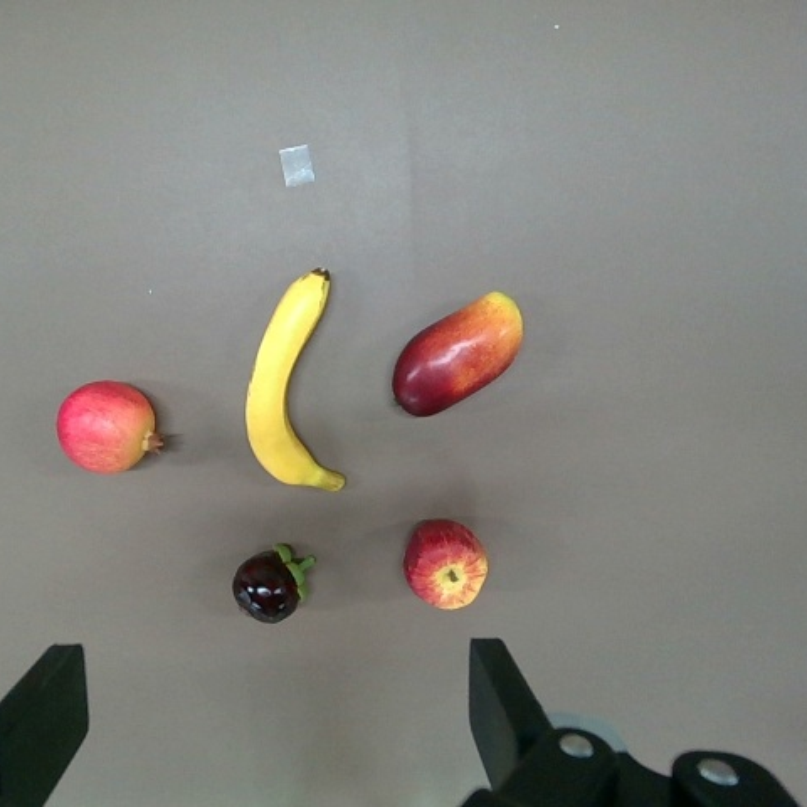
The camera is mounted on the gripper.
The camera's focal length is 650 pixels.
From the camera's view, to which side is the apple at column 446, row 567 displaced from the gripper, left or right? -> Right.
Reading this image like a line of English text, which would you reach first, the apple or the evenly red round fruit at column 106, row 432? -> The evenly red round fruit.
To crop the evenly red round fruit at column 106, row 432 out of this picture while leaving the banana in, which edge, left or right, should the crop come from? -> Left.
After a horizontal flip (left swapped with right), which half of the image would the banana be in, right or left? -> Right.
